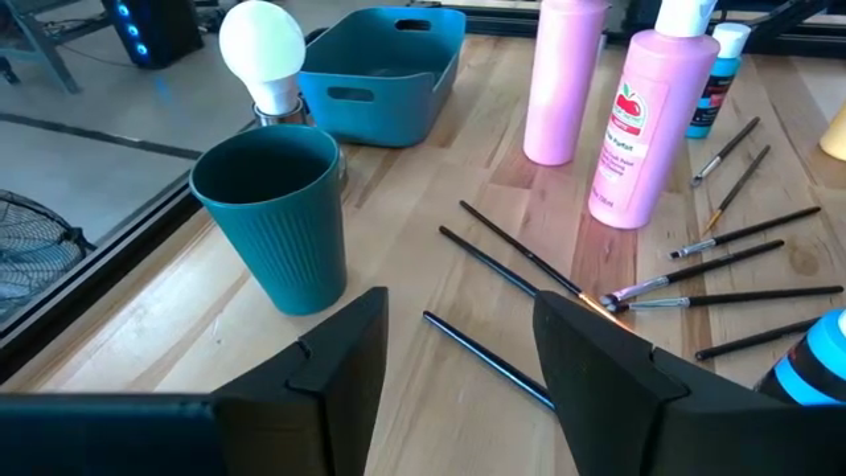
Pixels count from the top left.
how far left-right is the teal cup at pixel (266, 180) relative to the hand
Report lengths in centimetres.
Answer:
11.5 cm left
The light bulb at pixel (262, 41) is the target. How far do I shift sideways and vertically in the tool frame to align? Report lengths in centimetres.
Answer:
12.3 cm left; 8.5 cm up
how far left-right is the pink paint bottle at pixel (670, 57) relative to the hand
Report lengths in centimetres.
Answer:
13.0 cm right
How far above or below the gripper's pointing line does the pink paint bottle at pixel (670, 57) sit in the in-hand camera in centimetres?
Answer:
7.2 cm up
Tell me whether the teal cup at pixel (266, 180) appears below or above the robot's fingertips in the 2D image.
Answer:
above
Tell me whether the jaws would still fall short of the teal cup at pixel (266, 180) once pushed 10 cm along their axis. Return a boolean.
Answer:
true
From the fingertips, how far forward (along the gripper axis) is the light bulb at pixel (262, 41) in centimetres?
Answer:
around 22.3 cm
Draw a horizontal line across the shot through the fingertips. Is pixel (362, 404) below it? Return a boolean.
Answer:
true
